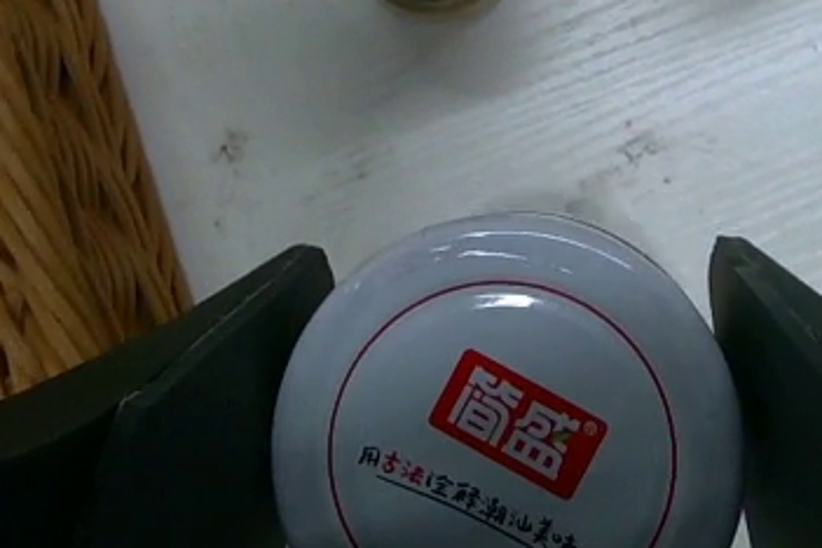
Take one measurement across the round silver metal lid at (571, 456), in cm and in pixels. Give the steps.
True span ~ 5.4 cm
Opposite edges: (272, 456), (738, 456)
Apparent span = 738 - 272 = 466 px
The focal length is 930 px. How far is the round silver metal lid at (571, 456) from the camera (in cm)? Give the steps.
Distance from the camera = focal length * true span / apparent span = 930 * 5.4 / 466 = 10.8 cm
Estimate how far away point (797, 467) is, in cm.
9.9
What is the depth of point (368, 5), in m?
0.223
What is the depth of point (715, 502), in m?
0.104
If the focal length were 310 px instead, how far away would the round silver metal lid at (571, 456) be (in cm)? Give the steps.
Distance from the camera = focal length * true span / apparent span = 310 * 5.4 / 466 = 3.6 cm
